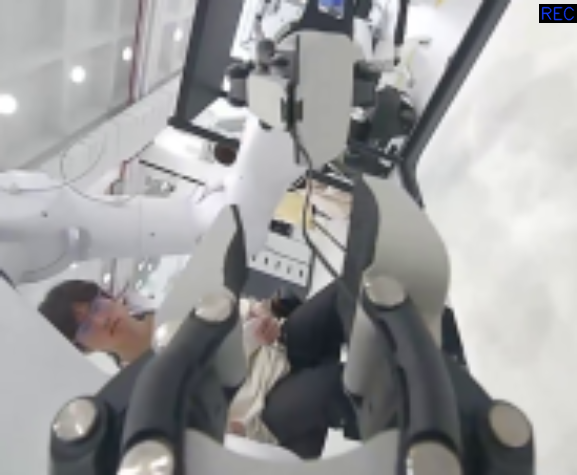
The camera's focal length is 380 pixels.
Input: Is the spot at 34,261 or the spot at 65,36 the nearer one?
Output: The spot at 34,261.
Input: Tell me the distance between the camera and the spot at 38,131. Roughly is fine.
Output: Roughly 10 feet.
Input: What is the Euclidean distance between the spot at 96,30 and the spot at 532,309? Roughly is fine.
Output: Roughly 12 feet.
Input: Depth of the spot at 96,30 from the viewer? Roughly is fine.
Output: Roughly 10 feet.
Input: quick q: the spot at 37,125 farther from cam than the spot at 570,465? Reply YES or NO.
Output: YES.
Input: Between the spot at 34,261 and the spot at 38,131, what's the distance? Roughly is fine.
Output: Roughly 10 feet.
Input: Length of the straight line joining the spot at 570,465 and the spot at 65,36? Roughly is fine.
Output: Roughly 12 feet.
